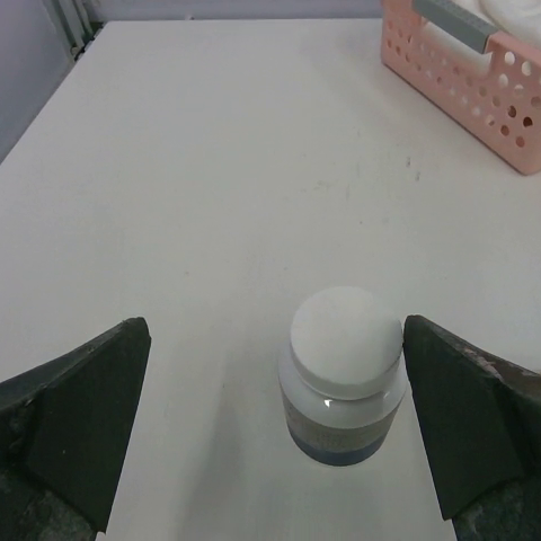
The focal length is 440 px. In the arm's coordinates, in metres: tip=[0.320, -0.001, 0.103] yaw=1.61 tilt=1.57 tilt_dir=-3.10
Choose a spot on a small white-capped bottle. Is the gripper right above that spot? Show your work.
Small white-capped bottle: at (344, 380)
Going straight down, the gripper lands at: (279, 361)
Error right in the image ≈ 0.021 m
Error up in the image ≈ -0.019 m
Image right, in the arm's axes = (cos(yaw), sin(yaw)) = (cos(1.61), sin(1.61)) = (-0.039, 0.999)
Image up, in the arm's axes = (-sin(yaw), cos(yaw)) = (-0.999, -0.039)
Move = error right · image right + error up · image up = 0.021 · (-0.039, 0.999) + (-0.019) · (-0.999, -0.039) = (0.018, 0.022) m
New position = tip + move = (0.320, -0.001) + (0.018, 0.022) = (0.338, 0.021) m
Length of the move = √(0.018² + 0.022²) = 0.028 m
Lined up (within 0.02 m)? 0.028 ≥ 0.02, so no
